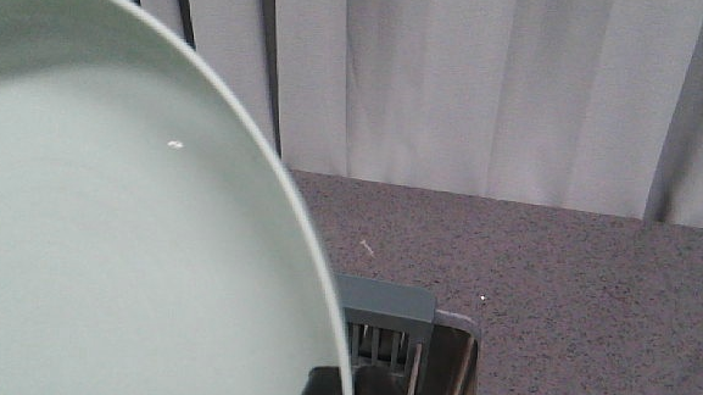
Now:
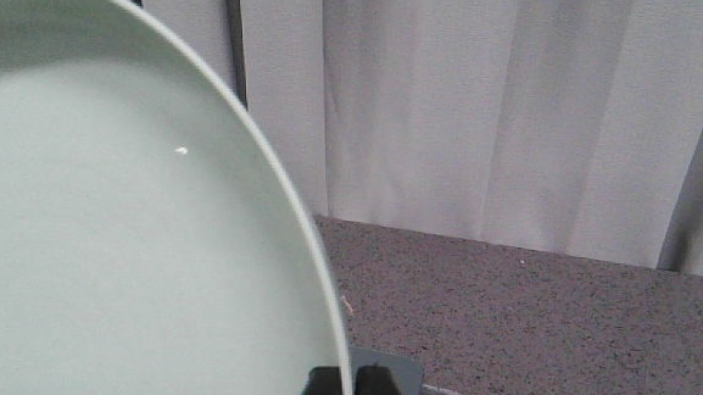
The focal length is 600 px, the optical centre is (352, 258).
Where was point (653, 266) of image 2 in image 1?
[640, 216]
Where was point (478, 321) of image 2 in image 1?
[483, 261]
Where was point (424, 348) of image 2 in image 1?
[436, 281]
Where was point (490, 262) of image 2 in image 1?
[494, 214]
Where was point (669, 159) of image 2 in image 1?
[653, 116]
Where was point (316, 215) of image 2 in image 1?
[335, 175]
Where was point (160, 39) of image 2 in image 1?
moved
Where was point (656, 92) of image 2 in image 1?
[640, 54]
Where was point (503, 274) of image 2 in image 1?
[506, 224]
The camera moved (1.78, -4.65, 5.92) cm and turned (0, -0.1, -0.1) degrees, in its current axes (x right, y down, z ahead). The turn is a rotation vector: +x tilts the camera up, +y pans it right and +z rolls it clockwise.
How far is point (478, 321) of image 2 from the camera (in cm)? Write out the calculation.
Same point in image 1: (483, 261)
Lens distortion: small
Corrected for the turn = (483, 261) rotated by (0, 0.1, 0.1) degrees = (484, 261)
Disparity in y = 261 − 321 = -60 px
Pixels from centre = 261 − 258 = 3 px
Depth = (focal length × move down − pixels from centre × move ahead) / disparity = (600 × (-4.65) − 3 × 5.92) / (-60) = (-2790 − 17.76) / (-60) = -2807.76 / (-60) = 46.8 cm
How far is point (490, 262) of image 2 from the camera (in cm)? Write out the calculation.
Same point in image 1: (494, 214)
Lens distortion: small
Corrected for the turn = (494, 214) rotated by (0, 0.1, 0.1) degrees = (495, 214)
Disparity in y = 214 − 262 = -48 px
Pixels from centre = 214 − 258 = -44 px
Depth = (focal length × move down − pixels from centre × move ahead) / disparity = (600 × (-4.65) − (-44) × 5.92) / (-48) = (-2790 − (-260.48)) / (-48) = -2529.52 / (-48) = 52.7 cm
